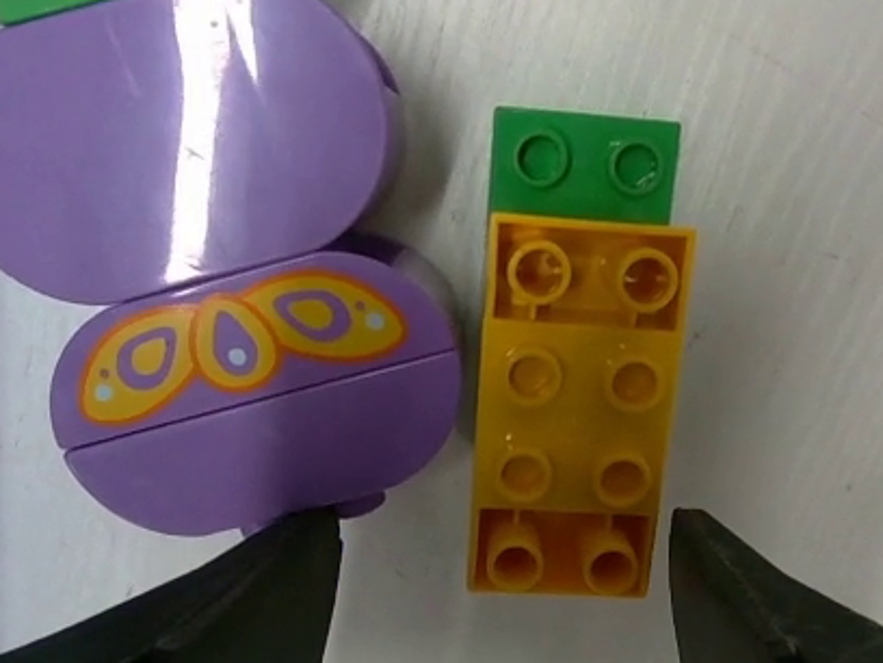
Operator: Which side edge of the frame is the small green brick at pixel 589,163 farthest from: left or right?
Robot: left
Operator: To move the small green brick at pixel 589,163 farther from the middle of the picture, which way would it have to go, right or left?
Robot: right
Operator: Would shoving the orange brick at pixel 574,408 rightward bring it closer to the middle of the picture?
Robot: no
